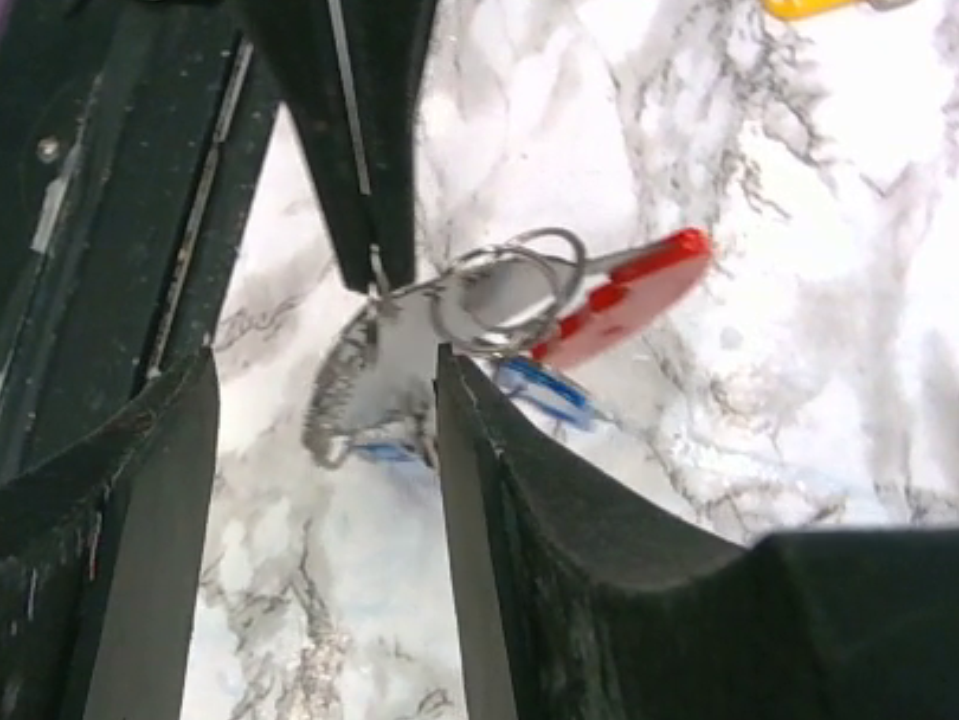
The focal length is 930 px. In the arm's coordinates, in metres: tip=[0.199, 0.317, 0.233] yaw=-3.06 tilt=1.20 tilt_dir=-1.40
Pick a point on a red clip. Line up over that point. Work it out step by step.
Red clip: at (671, 259)
Going straight down, the gripper lands at: (471, 483)
Error right in the picture ≈ 0.061 m
Error up in the picture ≈ 0.029 m
Picture right, in the arm's axes = (cos(yaw), sin(yaw)) = (cos(-3.06), sin(-3.06)) = (-0.997, -0.082)
Picture up, in the arm's axes = (-sin(yaw), cos(yaw)) = (0.082, -0.997)
Move = error right * picture right + error up * picture up = 0.061 * (-0.997, -0.082) + 0.029 * (0.082, -0.997) = (-0.058, -0.034) m
New position = tip + move = (0.199, 0.317) + (-0.058, -0.034) = (0.141, 0.283) m
Length of the move = sqrt((-0.058)^2 + (-0.034)^2) = 0.067 m
Lined up already (within 0.02 m)? 0.067 >= 0.02, so no
